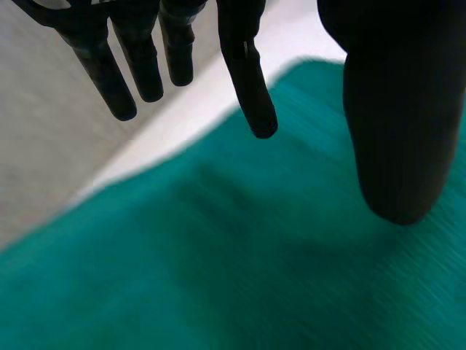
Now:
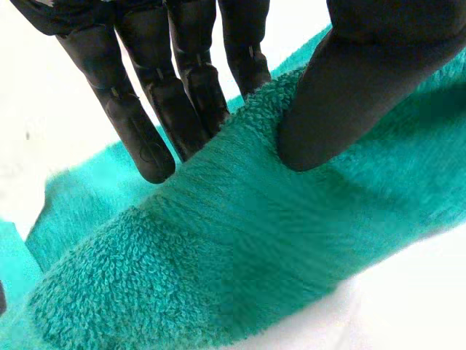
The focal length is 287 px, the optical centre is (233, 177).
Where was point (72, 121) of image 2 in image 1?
[57, 160]
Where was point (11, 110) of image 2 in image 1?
out of view
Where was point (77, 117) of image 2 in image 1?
[62, 156]
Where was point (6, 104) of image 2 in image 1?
out of view
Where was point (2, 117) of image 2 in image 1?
out of view
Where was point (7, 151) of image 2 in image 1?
out of view
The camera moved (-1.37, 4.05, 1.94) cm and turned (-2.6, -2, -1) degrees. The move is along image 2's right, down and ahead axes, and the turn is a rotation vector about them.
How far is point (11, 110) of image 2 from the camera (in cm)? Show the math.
Same point in image 1: out of view, so can't triangulate
Estimated depth ~ 46.1 cm
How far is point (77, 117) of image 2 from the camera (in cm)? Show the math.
Same point in image 1: (62, 156)
Lens distortion: small
Corrected for the turn = (62, 156) rotated by (2.6, 2, 1) degrees = (75, 141)
Shift in y = 141 - 117 = 24 px
Pixels from centre = 141 - 177 = -36 px
Depth = (focal length * move down - pixels from centre * move ahead) / shift = (287 * 4.05 - (-36) * 1.94) / 24 = (1162.35 - (-69.84)) / 24 = 1232.19 / 24 = 51.3 cm
